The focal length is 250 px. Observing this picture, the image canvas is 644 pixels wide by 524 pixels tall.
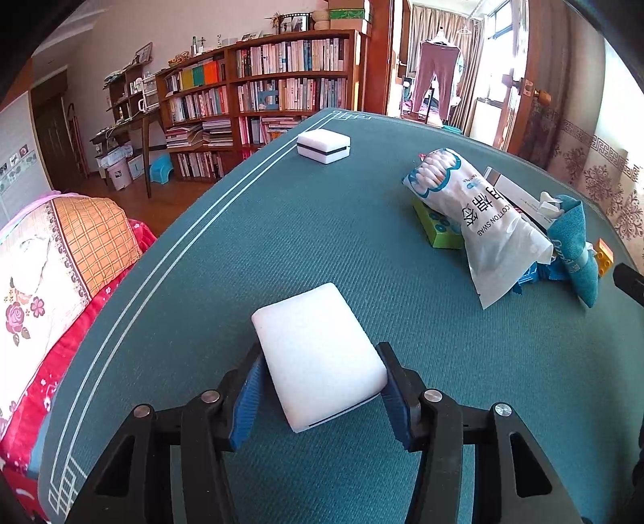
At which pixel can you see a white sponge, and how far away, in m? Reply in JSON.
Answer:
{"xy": [310, 323], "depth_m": 0.108}

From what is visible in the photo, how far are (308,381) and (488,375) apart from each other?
0.108m

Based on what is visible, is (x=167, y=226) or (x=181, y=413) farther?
(x=167, y=226)

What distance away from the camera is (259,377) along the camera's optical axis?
0.328 feet

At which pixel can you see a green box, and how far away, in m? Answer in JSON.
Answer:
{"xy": [439, 230], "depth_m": 0.175}

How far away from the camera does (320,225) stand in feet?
0.651

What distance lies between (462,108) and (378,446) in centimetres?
475.4

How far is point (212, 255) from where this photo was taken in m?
0.177

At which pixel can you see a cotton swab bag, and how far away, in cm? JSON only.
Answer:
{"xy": [483, 218], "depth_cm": 13.6}

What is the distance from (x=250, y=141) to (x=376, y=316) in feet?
5.741

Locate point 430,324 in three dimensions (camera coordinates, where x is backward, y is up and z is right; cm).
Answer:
(-14.1, -2.5, 6.5)

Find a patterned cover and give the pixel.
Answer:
[60, 262]

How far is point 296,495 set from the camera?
0.268 ft

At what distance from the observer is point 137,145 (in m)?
1.871

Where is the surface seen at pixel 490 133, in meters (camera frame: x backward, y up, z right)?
(-2.383, 2.075, 2.288)

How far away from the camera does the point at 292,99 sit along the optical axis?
116.5 centimetres

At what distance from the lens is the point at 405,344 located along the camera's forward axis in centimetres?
13.3

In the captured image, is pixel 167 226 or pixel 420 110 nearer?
pixel 167 226

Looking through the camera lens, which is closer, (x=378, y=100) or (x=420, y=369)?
(x=420, y=369)

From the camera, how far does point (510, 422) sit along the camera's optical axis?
5.5cm

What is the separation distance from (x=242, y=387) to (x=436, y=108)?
10.534 feet
